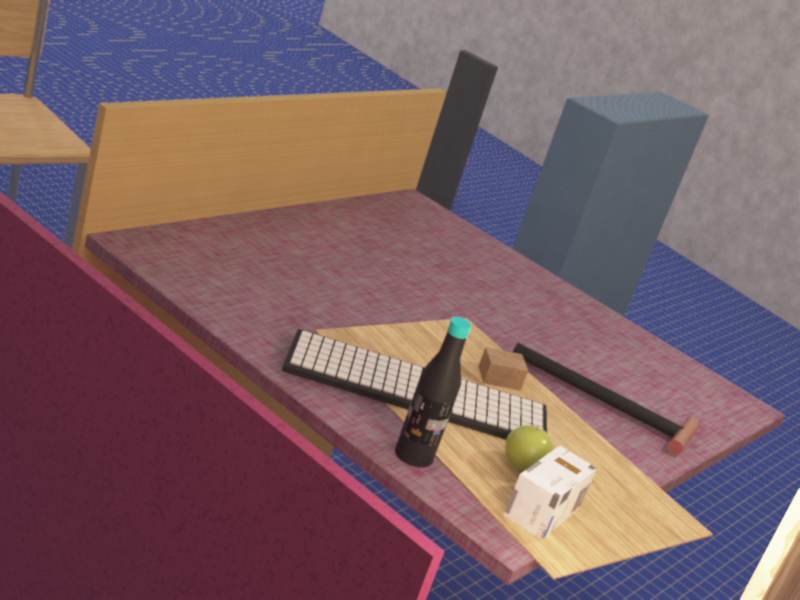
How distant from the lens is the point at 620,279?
3.584 meters

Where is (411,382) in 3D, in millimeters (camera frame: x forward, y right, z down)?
(1921, 18, 133)

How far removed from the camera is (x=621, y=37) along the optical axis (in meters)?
5.488

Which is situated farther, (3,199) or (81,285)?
(3,199)

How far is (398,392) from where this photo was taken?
6.170ft

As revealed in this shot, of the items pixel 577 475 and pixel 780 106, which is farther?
pixel 780 106

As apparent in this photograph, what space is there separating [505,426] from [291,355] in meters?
0.356

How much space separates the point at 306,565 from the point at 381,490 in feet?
5.259

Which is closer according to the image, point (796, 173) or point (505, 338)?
point (505, 338)

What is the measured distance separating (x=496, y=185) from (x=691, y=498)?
2.288 metres

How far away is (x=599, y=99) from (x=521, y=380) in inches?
55.97

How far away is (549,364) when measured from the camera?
211.2 cm

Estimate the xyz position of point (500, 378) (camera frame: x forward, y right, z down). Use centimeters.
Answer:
(202.3, 17.0, 13.3)

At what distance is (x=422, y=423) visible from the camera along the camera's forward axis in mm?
1713

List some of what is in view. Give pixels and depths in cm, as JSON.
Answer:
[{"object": "bottle", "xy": [433, 399], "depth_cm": 169.5}, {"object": "box", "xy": [549, 492], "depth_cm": 164.3}]

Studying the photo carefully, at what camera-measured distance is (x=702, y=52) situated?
517.8cm

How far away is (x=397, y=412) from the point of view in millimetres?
1860

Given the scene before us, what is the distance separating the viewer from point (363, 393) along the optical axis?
6.132ft
